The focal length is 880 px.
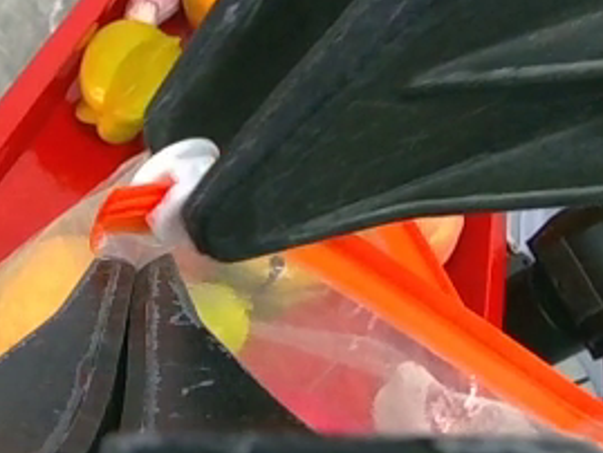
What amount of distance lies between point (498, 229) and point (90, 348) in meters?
0.506

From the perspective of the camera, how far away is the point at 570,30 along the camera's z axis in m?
0.115

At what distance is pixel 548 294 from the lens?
22.40 inches

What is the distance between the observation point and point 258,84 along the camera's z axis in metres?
0.137

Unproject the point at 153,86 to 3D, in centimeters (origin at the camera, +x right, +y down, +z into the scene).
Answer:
(-8.5, -8.0, 49.4)

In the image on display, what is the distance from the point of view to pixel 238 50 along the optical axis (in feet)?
0.429

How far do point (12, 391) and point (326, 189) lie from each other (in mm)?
52

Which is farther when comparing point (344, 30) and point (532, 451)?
point (344, 30)

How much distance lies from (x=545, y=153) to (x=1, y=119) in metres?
0.297

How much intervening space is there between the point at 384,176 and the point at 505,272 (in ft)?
1.555

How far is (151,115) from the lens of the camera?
5.34 inches

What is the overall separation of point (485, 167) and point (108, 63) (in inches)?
15.11

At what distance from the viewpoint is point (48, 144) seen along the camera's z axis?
477 mm

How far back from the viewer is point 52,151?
477 mm

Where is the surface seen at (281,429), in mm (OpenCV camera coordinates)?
(-2, 17, 78)

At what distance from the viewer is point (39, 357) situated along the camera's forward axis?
0.092 metres

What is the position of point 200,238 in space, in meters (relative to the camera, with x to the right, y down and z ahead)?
(-0.014, 0.002, 0.122)

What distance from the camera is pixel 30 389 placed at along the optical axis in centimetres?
8.4

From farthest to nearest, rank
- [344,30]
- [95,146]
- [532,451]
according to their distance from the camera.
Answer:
[95,146]
[344,30]
[532,451]

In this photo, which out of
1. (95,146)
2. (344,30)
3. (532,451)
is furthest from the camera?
(95,146)

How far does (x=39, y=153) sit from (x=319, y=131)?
15.33 inches

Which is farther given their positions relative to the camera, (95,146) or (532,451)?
(95,146)
